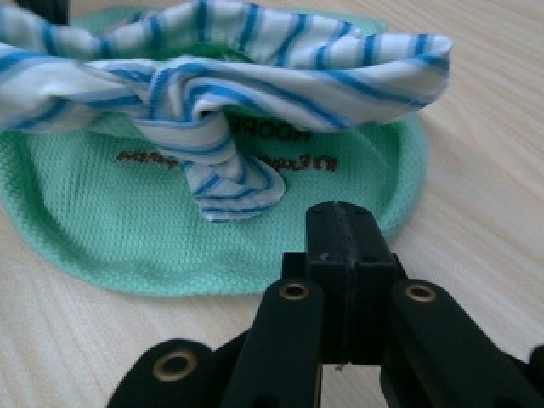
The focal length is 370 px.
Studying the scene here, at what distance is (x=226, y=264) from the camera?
144 millimetres

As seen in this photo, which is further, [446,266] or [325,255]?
[446,266]

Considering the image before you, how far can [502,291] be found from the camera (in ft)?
0.417

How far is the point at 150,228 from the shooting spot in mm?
155

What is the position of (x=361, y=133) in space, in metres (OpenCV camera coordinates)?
(0.040, -0.031, 0.161)

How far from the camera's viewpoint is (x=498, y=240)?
13.6 centimetres

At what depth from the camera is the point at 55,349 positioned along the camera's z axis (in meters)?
0.137

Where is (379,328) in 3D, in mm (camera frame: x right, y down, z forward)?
(22, 25, 72)

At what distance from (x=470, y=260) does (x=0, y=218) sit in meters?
0.193

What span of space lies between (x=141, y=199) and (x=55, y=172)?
4.6 centimetres

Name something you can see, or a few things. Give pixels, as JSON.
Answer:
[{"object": "blue-and-white striped cloth", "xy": [194, 77]}, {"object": "flat mint-green mesh cloth", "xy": [109, 221]}]

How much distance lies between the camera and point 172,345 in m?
0.059

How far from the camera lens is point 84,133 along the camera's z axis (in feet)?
0.580

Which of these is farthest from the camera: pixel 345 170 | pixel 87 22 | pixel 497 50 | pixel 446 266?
pixel 87 22

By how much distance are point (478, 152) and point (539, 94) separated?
48 mm

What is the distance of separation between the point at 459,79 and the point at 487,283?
10.0cm

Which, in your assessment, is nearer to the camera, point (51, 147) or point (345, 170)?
point (345, 170)

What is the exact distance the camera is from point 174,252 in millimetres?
149
